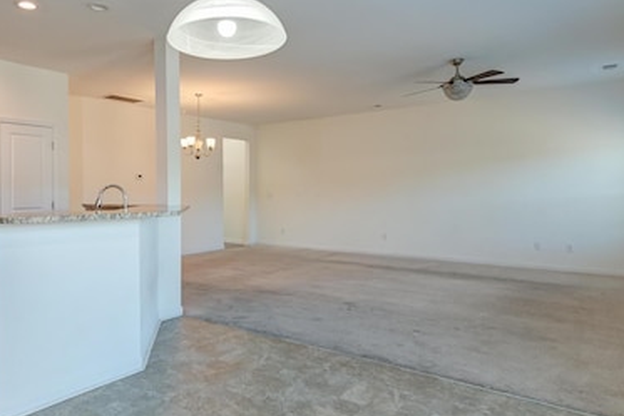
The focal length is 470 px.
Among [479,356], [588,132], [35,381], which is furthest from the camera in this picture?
[588,132]

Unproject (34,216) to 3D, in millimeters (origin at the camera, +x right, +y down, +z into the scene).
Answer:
(-1559, 48, 2450)

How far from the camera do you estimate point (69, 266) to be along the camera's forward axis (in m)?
2.70

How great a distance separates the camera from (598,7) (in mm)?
4203

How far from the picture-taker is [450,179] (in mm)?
8656

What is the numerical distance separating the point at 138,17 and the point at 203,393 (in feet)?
9.97

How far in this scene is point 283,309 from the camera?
16.1 feet

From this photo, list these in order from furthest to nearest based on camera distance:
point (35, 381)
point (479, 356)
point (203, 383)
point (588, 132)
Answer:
1. point (588, 132)
2. point (479, 356)
3. point (203, 383)
4. point (35, 381)

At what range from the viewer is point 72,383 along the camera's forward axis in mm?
2761

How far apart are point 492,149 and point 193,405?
696 centimetres

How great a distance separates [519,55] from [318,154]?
4973mm

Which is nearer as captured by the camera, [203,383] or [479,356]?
[203,383]

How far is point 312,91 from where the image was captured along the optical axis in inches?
280

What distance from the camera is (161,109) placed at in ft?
14.5

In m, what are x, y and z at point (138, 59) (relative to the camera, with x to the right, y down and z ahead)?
(-1.98, -1.69, 5.04)

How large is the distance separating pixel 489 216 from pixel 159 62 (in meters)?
6.12

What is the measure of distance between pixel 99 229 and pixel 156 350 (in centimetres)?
122

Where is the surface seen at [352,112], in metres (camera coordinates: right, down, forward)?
(0.73, -1.89, 9.38)

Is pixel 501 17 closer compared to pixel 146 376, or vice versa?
pixel 146 376

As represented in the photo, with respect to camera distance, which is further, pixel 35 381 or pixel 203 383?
pixel 203 383

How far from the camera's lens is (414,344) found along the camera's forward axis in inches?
156

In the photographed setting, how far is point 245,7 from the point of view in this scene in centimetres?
182

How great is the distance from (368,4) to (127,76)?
341 centimetres
